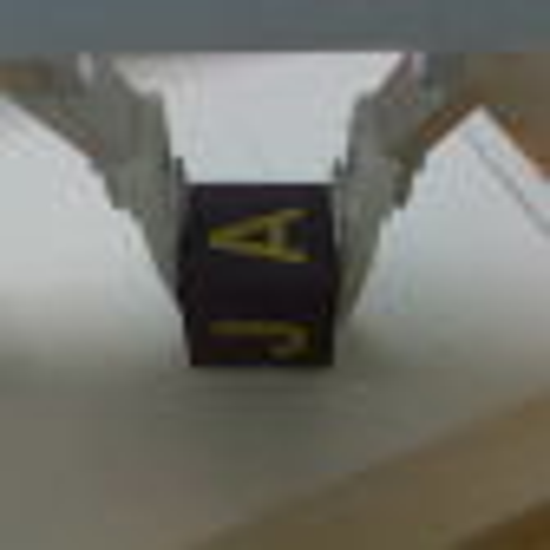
> Which is the closer of the two, the spot at column 396, row 55 or the spot at column 134, row 527?
A. the spot at column 134, row 527
B. the spot at column 396, row 55
A
> What's the distance between the spot at column 317, row 402 and the spot at column 330, row 297?
A. 0.03 m
B. 0.02 m
A
> Which is the more distant of the spot at column 22, row 193 and the spot at column 330, row 297?
A. the spot at column 22, row 193
B. the spot at column 330, row 297
A
> i need the depth for the spot at column 317, row 402
A. 0.10 m
B. 0.35 m
C. 0.19 m
D. 0.05 m
C
> quick q: the spot at column 108, row 317 under 0.1 m from the cam?
A. Yes
B. No
B
